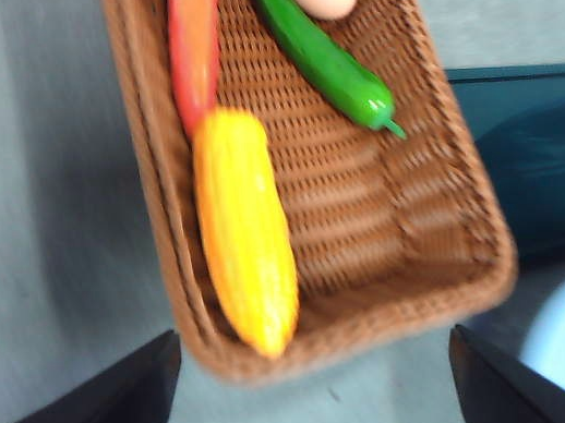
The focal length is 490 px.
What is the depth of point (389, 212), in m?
0.34
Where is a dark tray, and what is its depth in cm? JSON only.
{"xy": [554, 149], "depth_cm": 41.6}
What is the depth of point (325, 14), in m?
0.35
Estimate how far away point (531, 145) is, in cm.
41.0
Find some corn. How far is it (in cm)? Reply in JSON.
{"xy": [243, 227], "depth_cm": 24.7}
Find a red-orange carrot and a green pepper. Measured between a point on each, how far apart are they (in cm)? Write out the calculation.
Red-orange carrot: pixel (192, 36), depth: about 29.3 cm
Green pepper: pixel (321, 53), depth: about 33.4 cm
Difference across the image: about 7.6 cm
Depth difference = 33.4 - 29.3 = 4.1 cm
Total distance = sqrt(difference across the image^2 + depth difference^2) = sqrt(7.6^2 + 4.1^2) = 8.6 cm
